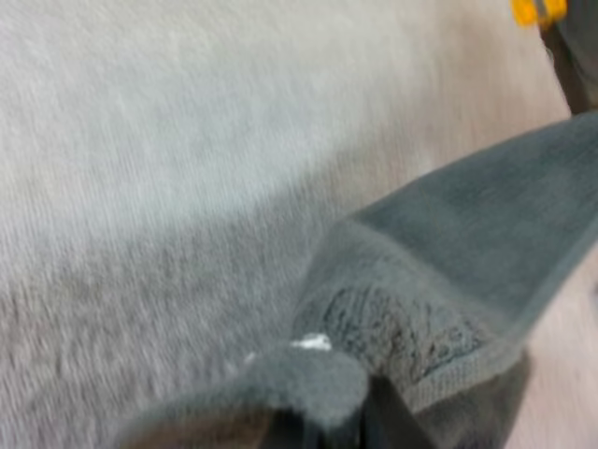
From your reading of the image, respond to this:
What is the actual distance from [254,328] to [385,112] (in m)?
0.166

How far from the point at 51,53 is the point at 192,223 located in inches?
3.49

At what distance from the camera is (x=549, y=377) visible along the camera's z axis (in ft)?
1.417

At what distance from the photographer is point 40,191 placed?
8.57 inches

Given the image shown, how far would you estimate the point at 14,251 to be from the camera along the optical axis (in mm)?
207

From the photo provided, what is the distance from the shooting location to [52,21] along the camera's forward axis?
235 mm

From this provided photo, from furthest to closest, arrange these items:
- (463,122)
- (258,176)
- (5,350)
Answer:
(463,122)
(258,176)
(5,350)

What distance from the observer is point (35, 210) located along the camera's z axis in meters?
0.215

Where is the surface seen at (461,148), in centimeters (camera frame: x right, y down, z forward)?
(10.6, -6.1, 40.4)

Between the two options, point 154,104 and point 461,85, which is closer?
point 154,104

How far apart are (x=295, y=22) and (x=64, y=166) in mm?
159

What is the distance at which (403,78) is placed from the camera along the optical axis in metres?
0.375

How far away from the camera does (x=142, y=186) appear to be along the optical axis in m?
0.245

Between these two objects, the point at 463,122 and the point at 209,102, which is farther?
the point at 463,122

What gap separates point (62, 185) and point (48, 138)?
19 mm

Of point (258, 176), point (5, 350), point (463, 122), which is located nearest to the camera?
point (5, 350)

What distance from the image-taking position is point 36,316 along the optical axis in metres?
0.209

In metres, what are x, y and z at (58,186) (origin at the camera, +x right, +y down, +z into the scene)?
(-0.098, -0.019, 0.222)

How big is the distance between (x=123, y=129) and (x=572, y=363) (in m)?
0.379

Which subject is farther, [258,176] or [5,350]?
[258,176]

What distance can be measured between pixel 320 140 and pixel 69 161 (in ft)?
0.446

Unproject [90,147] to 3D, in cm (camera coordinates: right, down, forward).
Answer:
(-9.0, -3.6, 23.4)

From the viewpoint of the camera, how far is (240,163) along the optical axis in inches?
10.93
